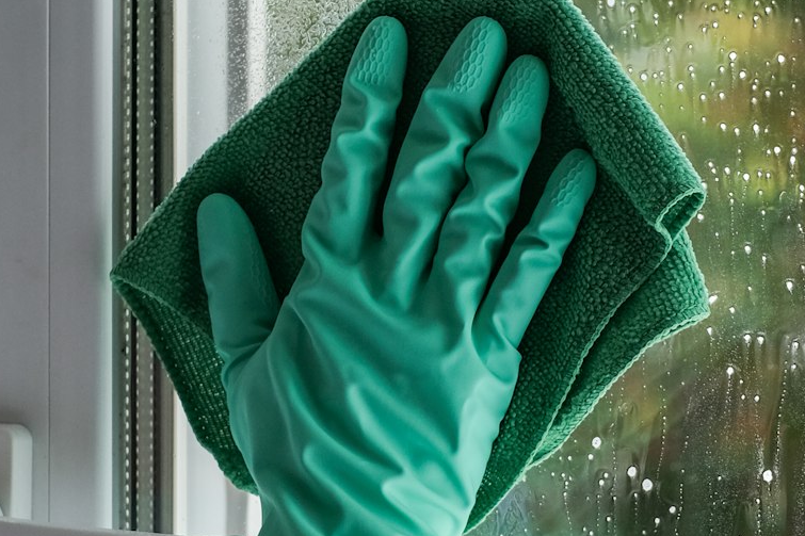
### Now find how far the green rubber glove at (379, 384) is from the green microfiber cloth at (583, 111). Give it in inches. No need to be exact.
5

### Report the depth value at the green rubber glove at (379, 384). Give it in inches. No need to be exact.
27

